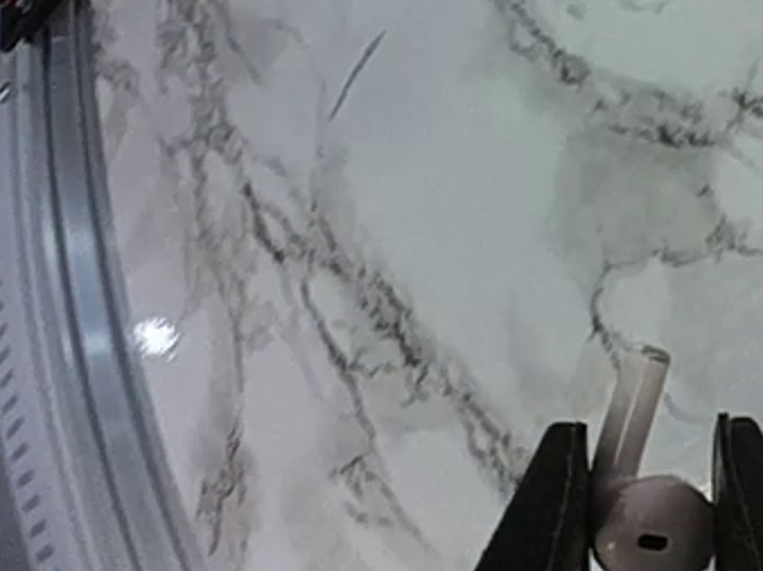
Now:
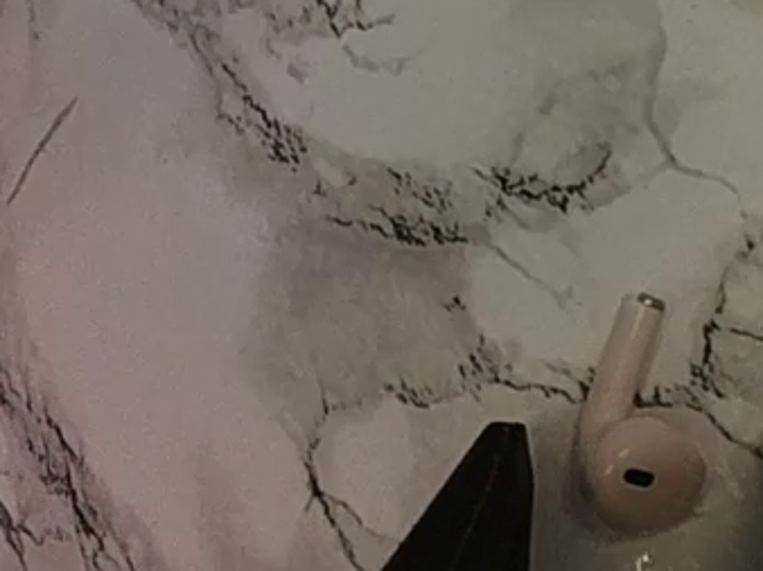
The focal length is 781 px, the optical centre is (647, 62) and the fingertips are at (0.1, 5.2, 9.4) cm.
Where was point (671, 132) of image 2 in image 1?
out of view
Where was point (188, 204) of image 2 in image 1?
[492, 116]
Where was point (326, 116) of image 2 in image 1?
[602, 47]
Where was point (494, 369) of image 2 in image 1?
[731, 239]
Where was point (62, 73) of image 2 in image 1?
[366, 10]
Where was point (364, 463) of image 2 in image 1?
[635, 305]
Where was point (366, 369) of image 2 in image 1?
[638, 238]
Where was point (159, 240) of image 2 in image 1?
[470, 144]
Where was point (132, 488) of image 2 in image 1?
[451, 330]
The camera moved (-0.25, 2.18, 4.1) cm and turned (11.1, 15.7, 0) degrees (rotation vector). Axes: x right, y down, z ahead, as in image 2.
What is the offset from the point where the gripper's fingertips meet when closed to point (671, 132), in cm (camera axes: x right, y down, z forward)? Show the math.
Match in image 1: out of view, so can't triangulate
Depth by eye ≈ 12.4 cm
Right of the camera = (x - centre x) × depth / focal length = (671 - 647) × 12.4 / 781 = 0.4 cm
Down from the camera = (y - centre y) × depth / focal length = (132 - 62) × 12.4 / 781 = 1.1 cm
From the fingertips = (right, down, depth) - fingertips = (0.4, 1.1, 12.4) - (0.1, 5.2, 9.4) = (0.3, -4.1, 3.0) cm
Is that point where the fingertips would close? no
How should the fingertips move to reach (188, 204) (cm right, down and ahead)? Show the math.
Match in image 1: (492, 116)
Lens distortion: too large to triangulate
Depth by eye ≈ 12.5 cm
Right of the camera ≈ -8.4 cm
Down from the camera ≈ 2.6 cm
From the fingertips = (right, down, depth) - fingertips = (-8.4, 2.6, 12.5) - (0.1, 5.2, 9.4) = (-8.5, -2.6, 3.1) cm
Is that point where the fingertips would close? no
